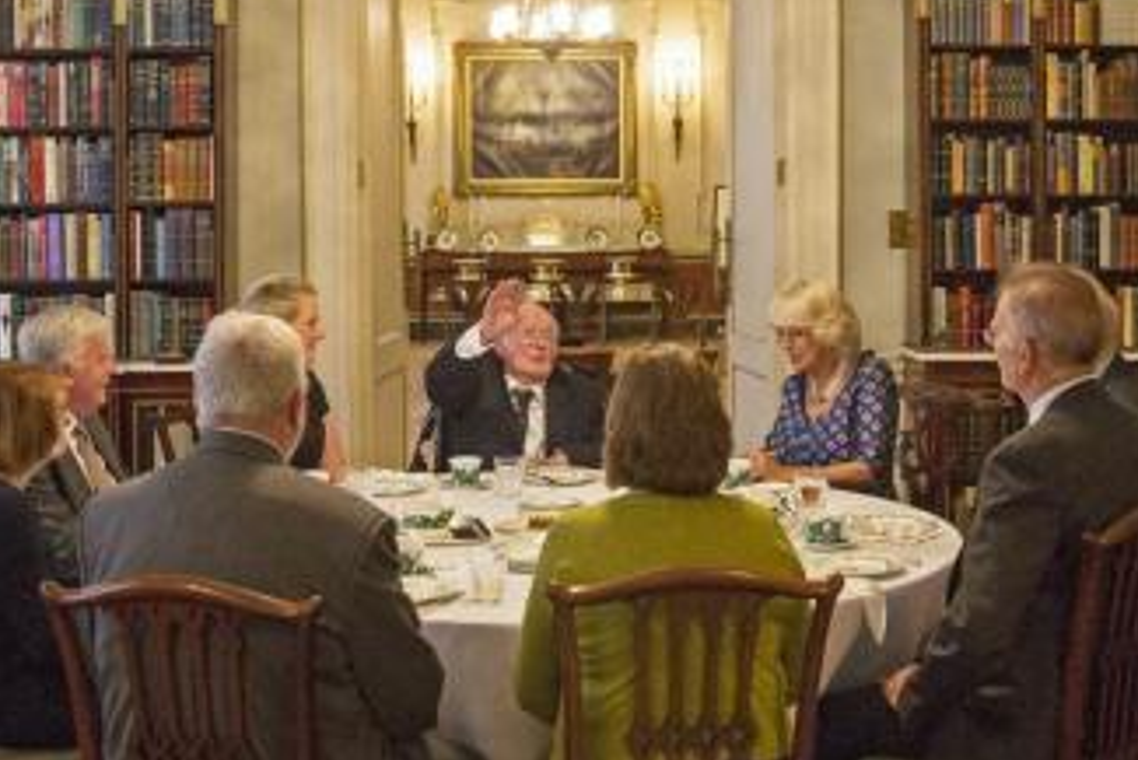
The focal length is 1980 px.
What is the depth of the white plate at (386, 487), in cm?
484.8
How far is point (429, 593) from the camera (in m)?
3.71
